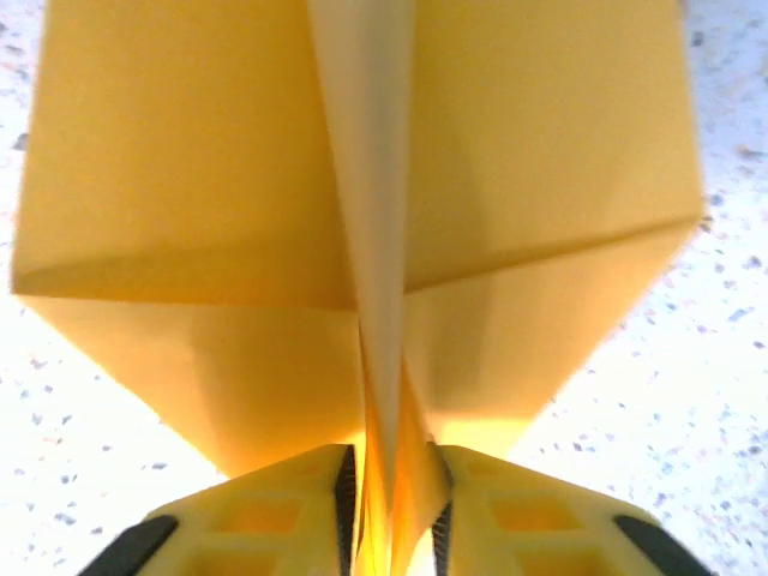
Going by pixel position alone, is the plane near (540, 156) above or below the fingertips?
above
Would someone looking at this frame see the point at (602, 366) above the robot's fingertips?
yes
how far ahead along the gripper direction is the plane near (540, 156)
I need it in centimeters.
2.1 centimeters
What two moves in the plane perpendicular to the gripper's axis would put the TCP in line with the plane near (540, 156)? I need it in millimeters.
right 27 millimeters, up 56 millimeters
